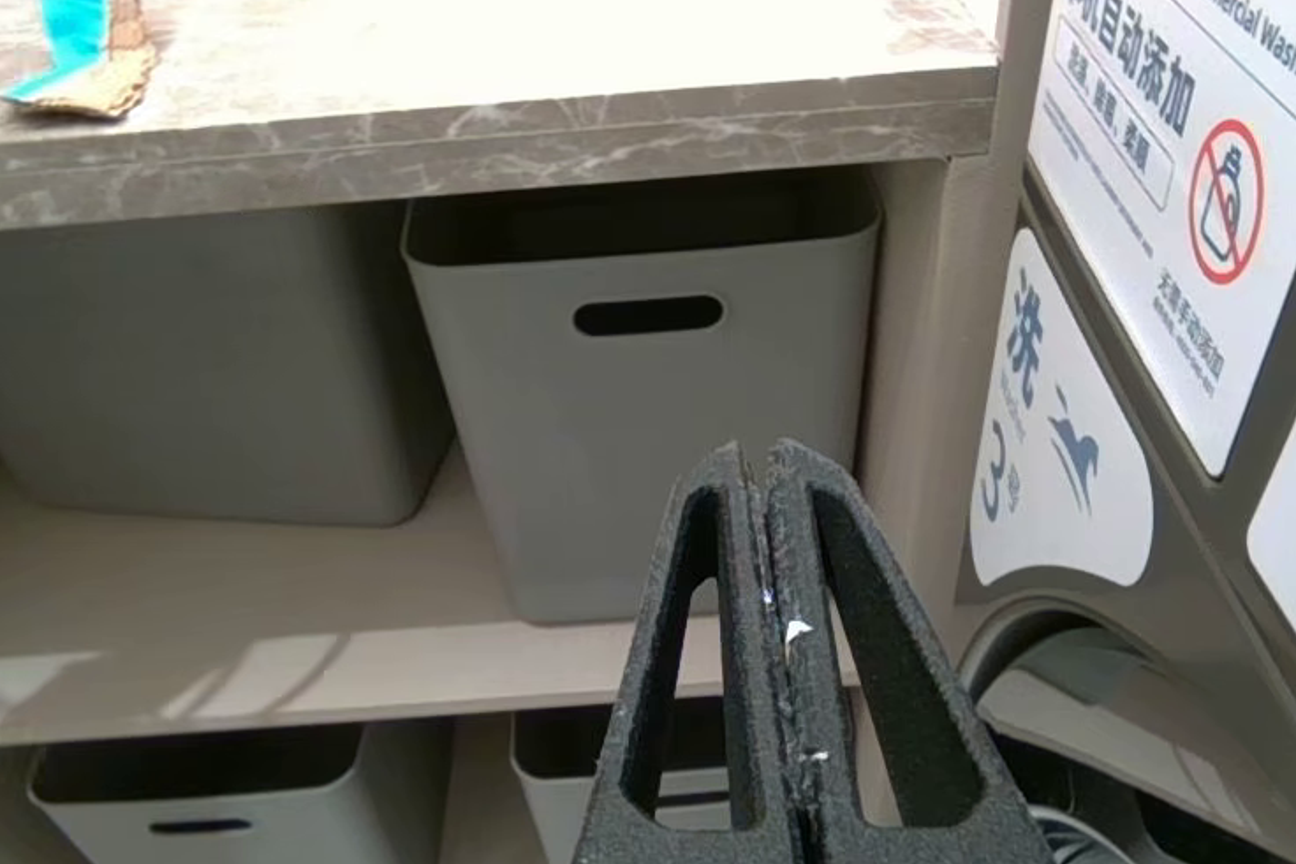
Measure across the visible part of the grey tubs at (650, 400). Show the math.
True size ≈ 23.5 cm
Edges: (453, 416), (865, 384)
Size in pixels = √((865 − 453)² + (416 − 384)²) = 413 px
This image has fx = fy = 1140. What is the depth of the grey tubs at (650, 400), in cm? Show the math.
Distance from the camera = focal length × true size ÷ size in pixels = 1140 × 23.5 ÷ 413 = 64.9 cm
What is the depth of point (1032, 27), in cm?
40.6
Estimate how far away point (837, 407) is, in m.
0.65
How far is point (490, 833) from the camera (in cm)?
111.6
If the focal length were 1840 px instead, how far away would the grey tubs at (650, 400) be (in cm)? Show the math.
Distance from the camera = focal length × true size ÷ size in pixels = 1840 × 23.5 ÷ 413 = 104.7 cm
